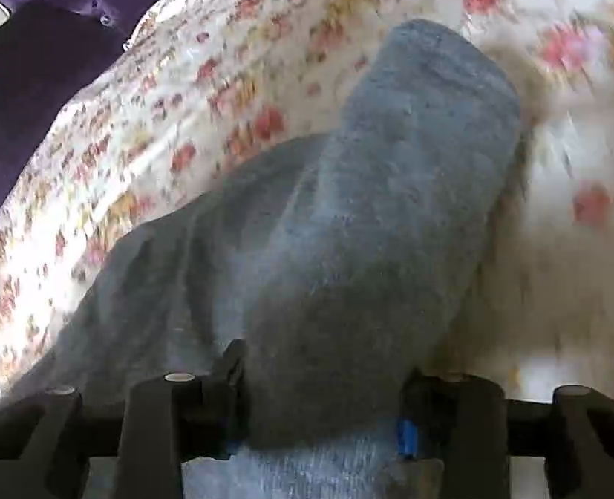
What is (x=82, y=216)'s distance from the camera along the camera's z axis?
442 millimetres

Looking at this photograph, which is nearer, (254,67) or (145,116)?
(254,67)

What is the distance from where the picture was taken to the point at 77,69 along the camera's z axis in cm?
69.5

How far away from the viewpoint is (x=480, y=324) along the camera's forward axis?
16.2 cm

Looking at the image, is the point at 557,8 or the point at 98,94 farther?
the point at 98,94

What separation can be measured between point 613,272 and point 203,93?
0.332 metres

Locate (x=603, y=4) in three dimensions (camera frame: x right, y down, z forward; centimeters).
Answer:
(12.9, -10.5, 19.8)

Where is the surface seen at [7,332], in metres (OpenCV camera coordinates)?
(-0.312, 0.088, 0.513)

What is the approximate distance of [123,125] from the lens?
483 millimetres

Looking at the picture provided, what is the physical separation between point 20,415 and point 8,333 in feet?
1.671

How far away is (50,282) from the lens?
0.454m

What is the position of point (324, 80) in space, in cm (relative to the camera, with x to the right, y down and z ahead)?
(0.9, -9.4, 29.9)

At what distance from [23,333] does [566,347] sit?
0.492 m

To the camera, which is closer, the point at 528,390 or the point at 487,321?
the point at 528,390

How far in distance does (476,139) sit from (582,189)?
1.71 inches

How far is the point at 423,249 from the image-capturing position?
12.7 cm

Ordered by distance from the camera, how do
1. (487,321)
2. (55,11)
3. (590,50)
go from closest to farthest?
1. (487,321)
2. (590,50)
3. (55,11)

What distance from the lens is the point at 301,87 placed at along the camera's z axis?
12.29 inches

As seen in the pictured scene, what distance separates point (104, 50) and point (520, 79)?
0.668 m

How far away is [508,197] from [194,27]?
0.439 meters

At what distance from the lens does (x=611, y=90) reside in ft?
0.560

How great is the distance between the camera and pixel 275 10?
0.408 metres

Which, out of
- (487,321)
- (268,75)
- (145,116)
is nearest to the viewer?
(487,321)
